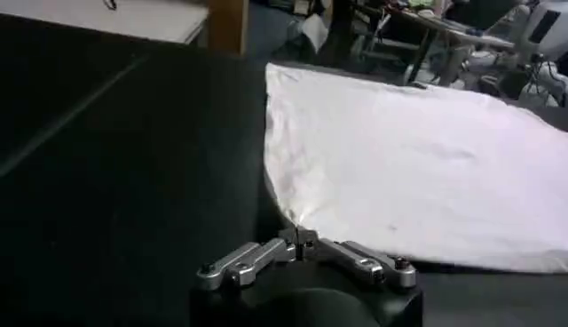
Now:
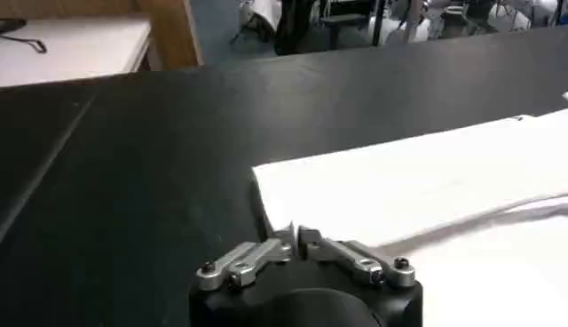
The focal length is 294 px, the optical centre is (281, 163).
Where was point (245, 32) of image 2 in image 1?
[288, 47]
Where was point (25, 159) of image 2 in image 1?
[81, 84]
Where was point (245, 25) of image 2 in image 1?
[290, 41]
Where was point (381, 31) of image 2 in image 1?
[416, 80]
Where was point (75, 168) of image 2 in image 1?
[121, 101]
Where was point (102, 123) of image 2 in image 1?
[151, 74]
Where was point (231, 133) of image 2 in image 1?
[258, 112]
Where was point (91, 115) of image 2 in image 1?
[143, 66]
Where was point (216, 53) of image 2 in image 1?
[257, 59]
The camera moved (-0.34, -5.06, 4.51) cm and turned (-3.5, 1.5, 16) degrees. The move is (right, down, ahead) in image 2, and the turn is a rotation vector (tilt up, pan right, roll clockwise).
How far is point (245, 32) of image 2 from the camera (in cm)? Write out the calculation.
In image 1: (288, 47)
Lens distortion: small
Without the rotation = (288, 47) rotated by (3.5, -1.5, -16) degrees = (245, 30)
Parallax in y = 30 - 32 = -2 px, too small to triangulate
Estimated depth ≈ 358.4 cm
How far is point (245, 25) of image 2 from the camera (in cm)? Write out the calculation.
In image 1: (290, 41)
Lens distortion: small
Without the rotation = (290, 41) rotated by (3.5, -1.5, -16) degrees = (245, 23)
Parallax in y = 23 - 25 = -2 px, too small to triangulate
Estimated depth ≈ 359.5 cm
